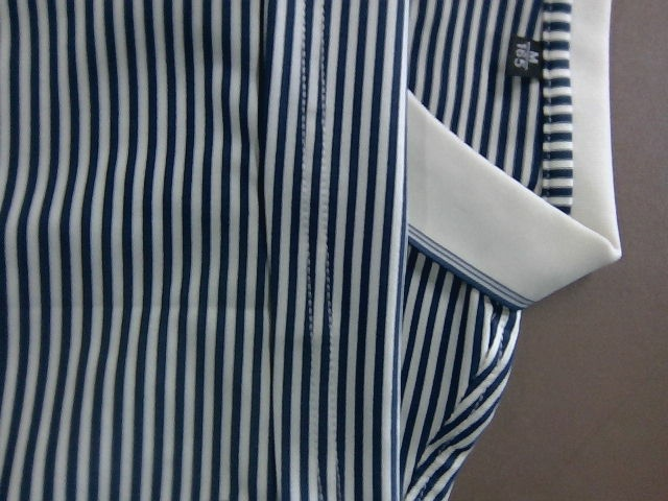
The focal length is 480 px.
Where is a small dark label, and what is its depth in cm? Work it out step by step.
Pixel: (525, 51)
Opposite edges: (523, 77), (526, 39)
Size in the image = sqrt((526 - 523)^2 + (77 - 39)^2) = 38 px
Actual size ≈ 1.3 cm
Depth = focal length * actual size / size in the image = 480 * 1.3 / 38 = 16.4 cm
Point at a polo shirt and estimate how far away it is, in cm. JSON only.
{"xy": [288, 216], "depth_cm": 15.8}
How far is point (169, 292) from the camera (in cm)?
16.0
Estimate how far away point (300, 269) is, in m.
0.159
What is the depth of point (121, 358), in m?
0.156
